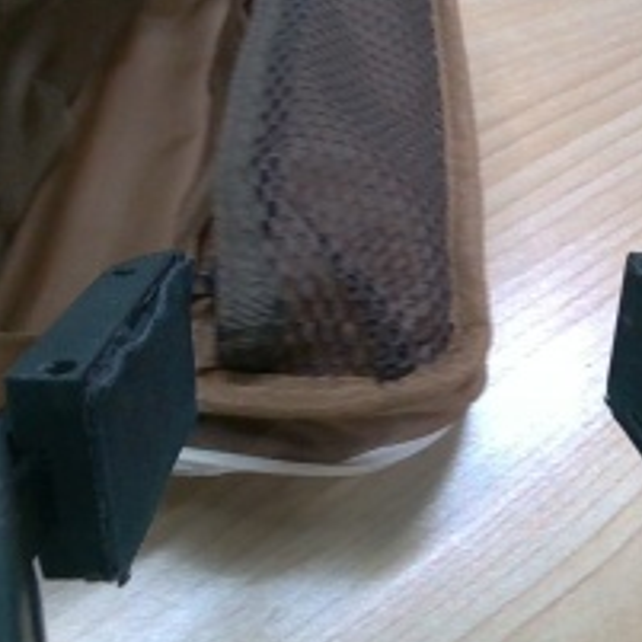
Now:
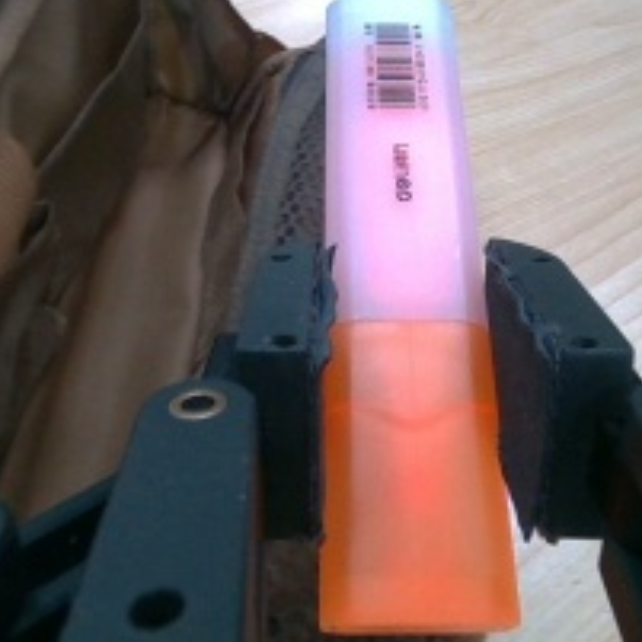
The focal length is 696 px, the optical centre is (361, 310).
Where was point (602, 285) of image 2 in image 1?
[608, 125]
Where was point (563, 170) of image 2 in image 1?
[568, 30]
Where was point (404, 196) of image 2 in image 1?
out of view
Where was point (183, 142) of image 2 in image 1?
out of view
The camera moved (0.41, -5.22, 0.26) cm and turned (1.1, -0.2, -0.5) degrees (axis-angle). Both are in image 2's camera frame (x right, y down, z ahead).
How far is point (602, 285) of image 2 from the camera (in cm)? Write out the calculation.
In image 1: (608, 125)
Lens distortion: small
Corrected for the turn = (608, 125) rotated by (-1.1, 0.2, 0.5) degrees = (611, 141)
Shift in y = 141 - 285 = -144 px
Pixels from centre = 141 - 310 = -169 px
Depth = (focal length * move down - pixels from centre * move ahead) / shift = (696 * (-5.22) - (-169) * 0.26) / (-144) = (-3633.12 - (-43.94)) / (-144) = -3589.18 / (-144) = 24.9 cm
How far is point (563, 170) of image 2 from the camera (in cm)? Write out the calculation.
In image 1: (568, 30)
Lens distortion: small
Corrected for the turn = (568, 30) rotated by (-1.1, 0.2, 0.5) degrees = (571, 47)
Shift in y = 47 - 170 = -123 px
Pixels from centre = 47 - 310 = -263 px
Depth = (focal length * move down - pixels from centre * move ahead) / shift = (696 * (-5.22) - (-263) * 0.26) / (-123) = (-3633.12 - (-68.38)) / (-123) = -3564.74 / (-123) = 29.0 cm
